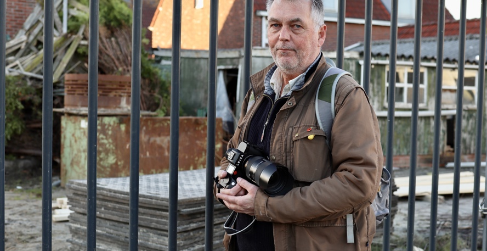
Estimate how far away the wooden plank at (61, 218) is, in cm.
733.2
